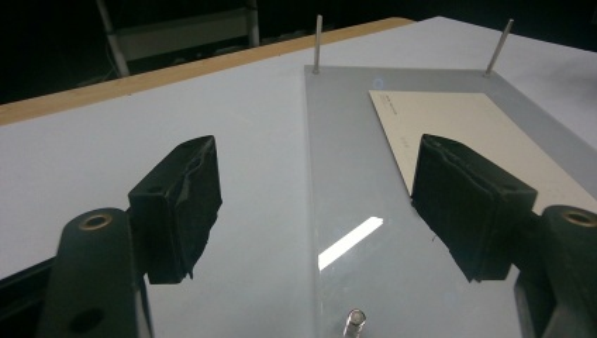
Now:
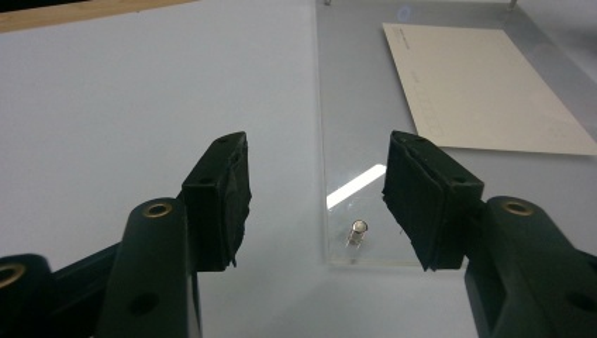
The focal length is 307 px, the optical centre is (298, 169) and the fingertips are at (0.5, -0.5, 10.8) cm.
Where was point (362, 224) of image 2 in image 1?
[359, 314]
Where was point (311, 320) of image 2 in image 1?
out of view
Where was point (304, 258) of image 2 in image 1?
out of view
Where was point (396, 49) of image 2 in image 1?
[384, 116]
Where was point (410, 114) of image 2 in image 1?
[402, 179]
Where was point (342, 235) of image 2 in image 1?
[338, 327]
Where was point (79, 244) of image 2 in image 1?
out of view
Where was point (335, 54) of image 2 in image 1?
[325, 123]
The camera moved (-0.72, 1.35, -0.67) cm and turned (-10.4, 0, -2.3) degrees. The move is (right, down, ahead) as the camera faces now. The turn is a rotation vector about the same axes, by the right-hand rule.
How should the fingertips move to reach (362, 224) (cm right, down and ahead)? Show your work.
Same point in image 1: (359, 314)
Lens distortion: small
Corrected for the turn = (359, 314) rotated by (10.4, 0, 2.3) degrees = (351, 253)
Disparity in y = 253 - 224 = 29 px
Pixels from centre = 253 - 169 = 84 px
Depth = (focal length * move down - pixels from centre * move ahead) / disparity = (307 * 1.35 - 84 * (-0.67)) / 29 = (414.45 - (-56.28)) / 29 = 470.73 / 29 = 16.2 cm
Right of the camera = (x - centre x) * depth / focal length = (362 - 298) * 16.2 / 307 = 3.4 cm
Down from the camera = (y - centre y) * depth / focal length = (224 - 169) * 16.2 / 307 = 2.9 cm
From the fingertips = (right, down, depth) - fingertips = (3.4, 2.9, 16.2) - (0.5, -0.5, 10.8) = (2.9, 3.4, 5.4) cm
Is that point where the fingertips would close? no
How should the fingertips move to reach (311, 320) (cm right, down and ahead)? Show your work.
Same point in image 1: out of view, so can't triangulate
Depth ~ 13.4 cm
Right of the camera = (x - centre x) * depth / focal length = (311 - 298) * 13.4 / 307 = 0.6 cm
Down from the camera = (y - centre y) * depth / focal length = (320 - 169) * 13.4 / 307 = 6.6 cm
From the fingertips = (right, down, depth) - fingertips = (0.6, 6.6, 13.4) - (0.5, -0.5, 10.8) = (0.1, 7.1, 2.6) cm
Is that point where the fingertips would close? no
